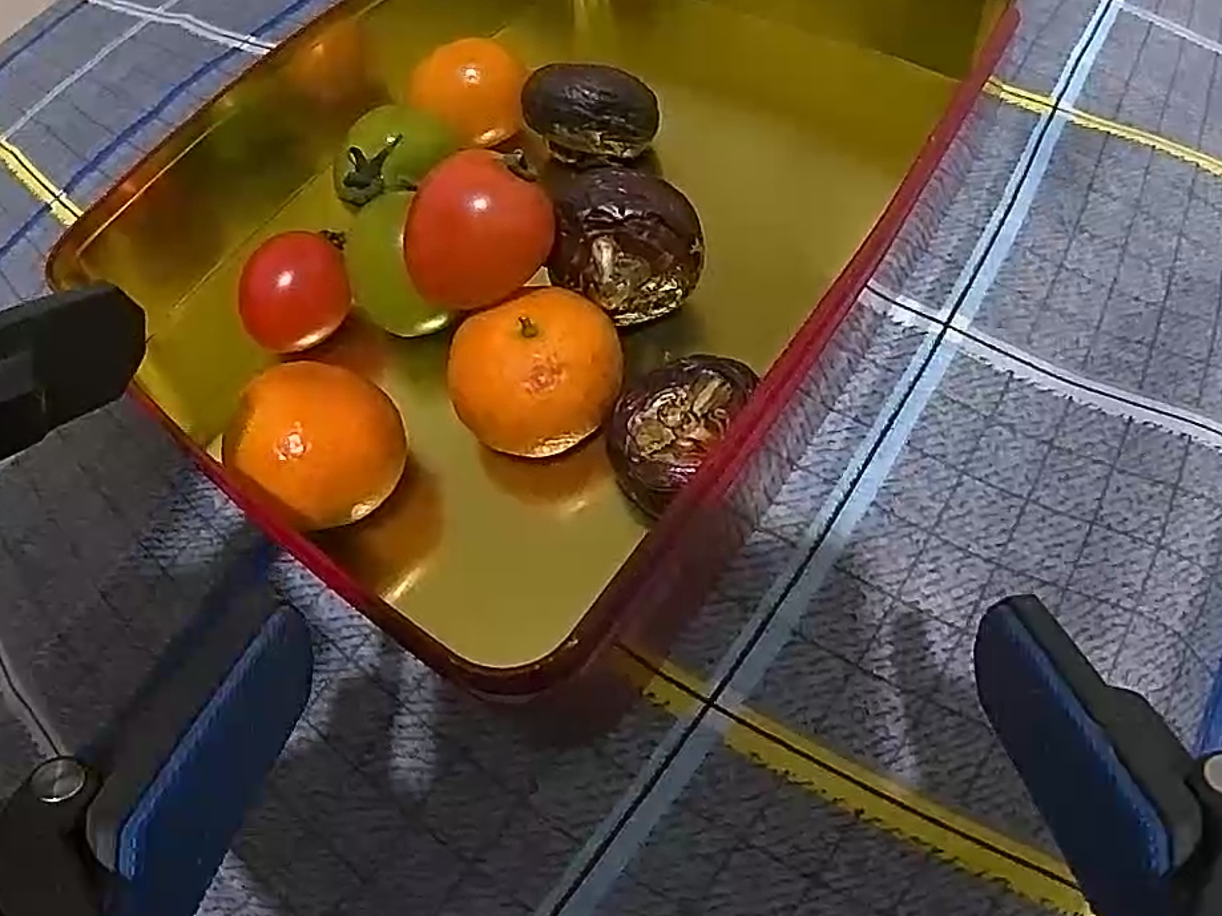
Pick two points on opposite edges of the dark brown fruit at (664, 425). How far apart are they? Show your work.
True size ≈ 3.3 cm
Edges: (619, 484), (719, 356)
Size in pixels = √((719 - 619)² + (484 - 356)²) = 162 px
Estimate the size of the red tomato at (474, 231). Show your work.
True size ≈ 3.2 cm
Edges: (425, 295), (518, 175)
Size in pixels = √((518 - 425)² + (295 - 175)²) = 152 px
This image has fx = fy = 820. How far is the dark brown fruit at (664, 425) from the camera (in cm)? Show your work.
Distance from the camera = focal length × true size / size in pixels = 820 × 3.3 / 162 = 16.7 cm
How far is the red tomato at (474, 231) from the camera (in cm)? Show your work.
Distance from the camera = focal length × true size / size in pixels = 820 × 3.2 / 152 = 17.3 cm
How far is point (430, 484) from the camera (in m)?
0.18
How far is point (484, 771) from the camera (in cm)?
14.4
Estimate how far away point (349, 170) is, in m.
0.20
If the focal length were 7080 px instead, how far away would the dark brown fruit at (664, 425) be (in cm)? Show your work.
Distance from the camera = focal length × true size / size in pixels = 7080 × 3.3 / 162 = 144.2 cm
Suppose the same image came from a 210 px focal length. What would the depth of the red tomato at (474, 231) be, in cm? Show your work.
Distance from the camera = focal length × true size / size in pixels = 210 × 3.2 / 152 = 4.4 cm
